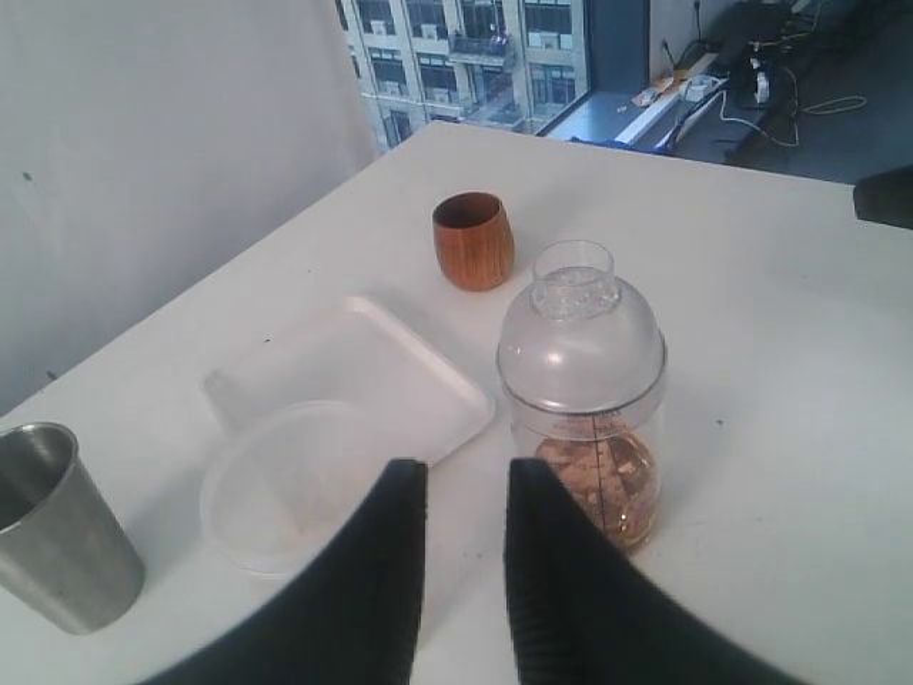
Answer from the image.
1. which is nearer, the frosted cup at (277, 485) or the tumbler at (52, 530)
The tumbler.
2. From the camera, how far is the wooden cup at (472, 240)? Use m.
0.652 m.
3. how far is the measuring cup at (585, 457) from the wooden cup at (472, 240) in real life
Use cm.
33.0 cm.
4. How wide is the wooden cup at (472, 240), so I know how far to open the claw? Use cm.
7.7 cm.
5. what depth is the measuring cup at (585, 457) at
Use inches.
14.1 in.
